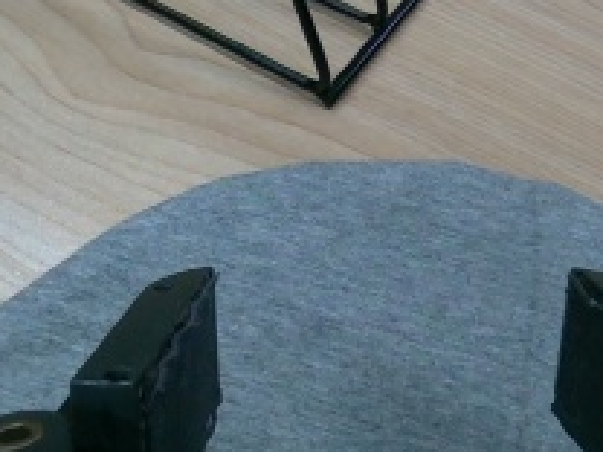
Query: Which is farther from the spot the photo was taken from, the surface at column 256, row 392 or the surface at column 100, row 163?
Result: The surface at column 100, row 163.
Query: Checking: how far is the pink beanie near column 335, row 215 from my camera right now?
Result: Not in this picture.
Query: Can the camera see the grey beanie right now? Answer yes or no.
Result: Yes.
Query: Tell me the distance from the viewpoint to the surface at column 62, row 346.
Result: 13.6 centimetres.
